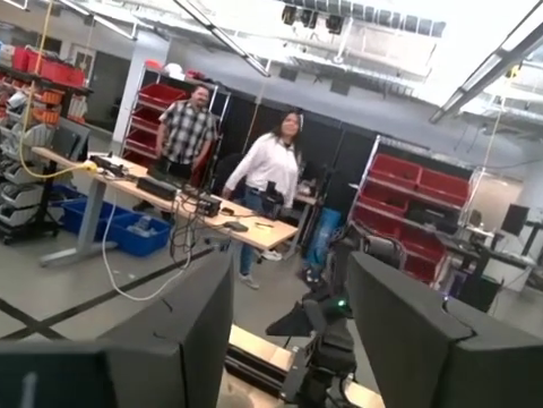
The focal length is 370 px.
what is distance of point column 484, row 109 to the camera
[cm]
460.7
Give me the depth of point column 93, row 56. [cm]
502.3
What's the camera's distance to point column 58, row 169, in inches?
112.5
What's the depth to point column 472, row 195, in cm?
450.7
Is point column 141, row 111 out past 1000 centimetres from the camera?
no
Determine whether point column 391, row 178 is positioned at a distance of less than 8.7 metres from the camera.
yes
